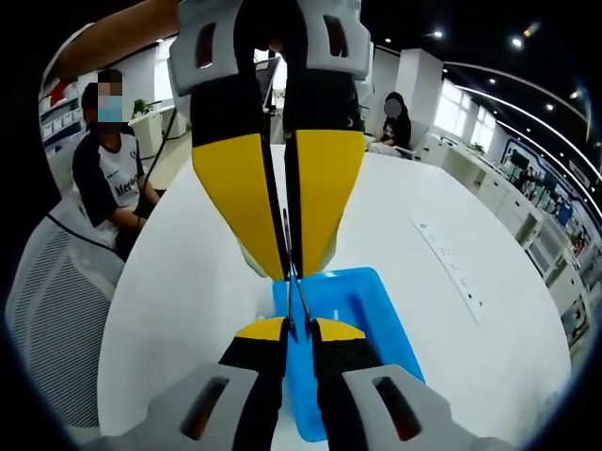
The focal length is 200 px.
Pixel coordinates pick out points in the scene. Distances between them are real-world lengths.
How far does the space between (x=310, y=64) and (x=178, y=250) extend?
1.027ft

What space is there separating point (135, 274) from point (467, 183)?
3.440 metres

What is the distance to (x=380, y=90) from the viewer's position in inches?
123.88

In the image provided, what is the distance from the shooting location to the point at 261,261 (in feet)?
0.202

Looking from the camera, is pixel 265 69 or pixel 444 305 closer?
pixel 444 305

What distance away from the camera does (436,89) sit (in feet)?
8.928

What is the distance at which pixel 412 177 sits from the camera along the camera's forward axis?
2.094 feet

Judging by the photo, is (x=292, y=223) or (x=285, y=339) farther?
(x=285, y=339)

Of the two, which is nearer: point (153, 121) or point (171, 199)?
point (171, 199)

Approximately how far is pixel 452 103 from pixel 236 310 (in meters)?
5.461

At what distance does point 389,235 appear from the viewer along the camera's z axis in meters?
0.363

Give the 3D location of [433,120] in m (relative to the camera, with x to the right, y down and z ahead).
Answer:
(2.857, -2.404, 3.204)

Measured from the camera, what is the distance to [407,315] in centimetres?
23.3

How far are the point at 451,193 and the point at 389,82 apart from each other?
403.3 centimetres

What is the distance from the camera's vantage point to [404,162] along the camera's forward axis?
30.62 inches

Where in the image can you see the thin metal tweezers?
[304, 303]

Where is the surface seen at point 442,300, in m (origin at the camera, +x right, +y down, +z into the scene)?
(0.227, 0.115, 0.252)

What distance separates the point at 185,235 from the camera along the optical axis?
29.8cm
